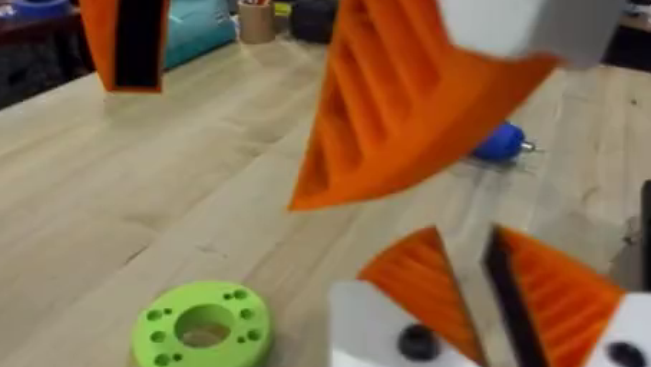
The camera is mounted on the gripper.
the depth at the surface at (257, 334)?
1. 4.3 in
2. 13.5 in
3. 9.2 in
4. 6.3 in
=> 2.
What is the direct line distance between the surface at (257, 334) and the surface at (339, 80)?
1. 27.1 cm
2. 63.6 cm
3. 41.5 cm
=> 1.
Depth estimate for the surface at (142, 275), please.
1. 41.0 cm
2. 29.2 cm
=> 1.
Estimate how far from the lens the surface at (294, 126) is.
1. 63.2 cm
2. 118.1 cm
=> 1.
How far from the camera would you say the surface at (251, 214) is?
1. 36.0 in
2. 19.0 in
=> 2.
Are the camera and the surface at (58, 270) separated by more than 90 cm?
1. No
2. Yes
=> 1.
